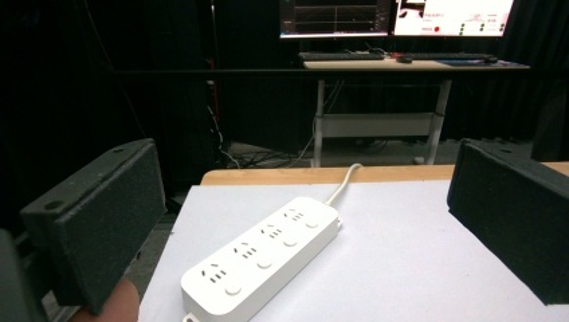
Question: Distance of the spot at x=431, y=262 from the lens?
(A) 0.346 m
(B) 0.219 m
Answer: A

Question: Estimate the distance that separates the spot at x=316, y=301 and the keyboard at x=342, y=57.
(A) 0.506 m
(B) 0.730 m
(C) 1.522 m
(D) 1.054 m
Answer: C

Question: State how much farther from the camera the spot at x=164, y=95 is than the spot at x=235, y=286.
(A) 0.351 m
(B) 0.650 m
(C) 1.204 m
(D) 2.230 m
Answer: C

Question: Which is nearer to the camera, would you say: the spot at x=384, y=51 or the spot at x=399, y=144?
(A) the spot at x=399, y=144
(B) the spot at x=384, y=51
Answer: B

